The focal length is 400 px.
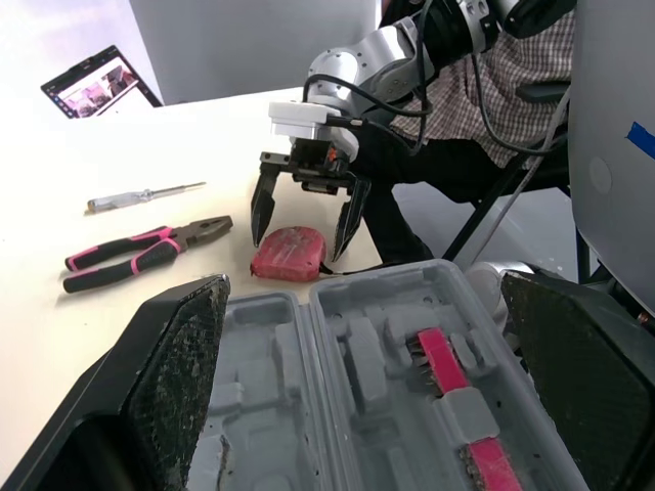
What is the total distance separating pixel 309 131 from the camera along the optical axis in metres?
0.311

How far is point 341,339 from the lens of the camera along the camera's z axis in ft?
0.874

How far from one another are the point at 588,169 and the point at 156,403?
0.766 ft

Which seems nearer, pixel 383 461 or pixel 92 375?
pixel 92 375

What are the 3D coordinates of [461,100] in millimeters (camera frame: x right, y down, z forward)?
(257, -290, 796)

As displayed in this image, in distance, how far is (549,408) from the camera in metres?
0.083

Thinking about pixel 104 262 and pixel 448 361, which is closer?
pixel 448 361

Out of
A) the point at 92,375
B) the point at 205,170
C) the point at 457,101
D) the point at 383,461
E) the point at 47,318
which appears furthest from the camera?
the point at 457,101

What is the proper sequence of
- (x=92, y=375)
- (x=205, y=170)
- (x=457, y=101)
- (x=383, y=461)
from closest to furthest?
(x=92, y=375) < (x=383, y=461) < (x=205, y=170) < (x=457, y=101)

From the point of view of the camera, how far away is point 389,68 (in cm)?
35.7

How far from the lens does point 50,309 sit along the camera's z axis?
331 millimetres

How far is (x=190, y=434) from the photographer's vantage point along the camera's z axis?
0.074 m

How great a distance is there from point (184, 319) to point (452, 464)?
186mm

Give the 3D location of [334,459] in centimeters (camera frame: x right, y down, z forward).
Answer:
(0.2, 10.6, 20.1)

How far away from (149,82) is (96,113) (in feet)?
0.857

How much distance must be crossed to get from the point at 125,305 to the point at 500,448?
0.940 ft

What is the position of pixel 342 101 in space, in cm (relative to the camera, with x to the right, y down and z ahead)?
(1.0, -12.5, 34.7)

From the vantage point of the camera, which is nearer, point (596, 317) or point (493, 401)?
point (596, 317)

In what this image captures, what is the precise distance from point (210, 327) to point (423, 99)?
13.79 inches

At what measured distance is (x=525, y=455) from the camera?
208 millimetres

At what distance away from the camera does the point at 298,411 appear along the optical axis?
227 mm

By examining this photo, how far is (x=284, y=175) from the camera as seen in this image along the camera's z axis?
0.449 m

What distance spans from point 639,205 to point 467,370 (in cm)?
12.3
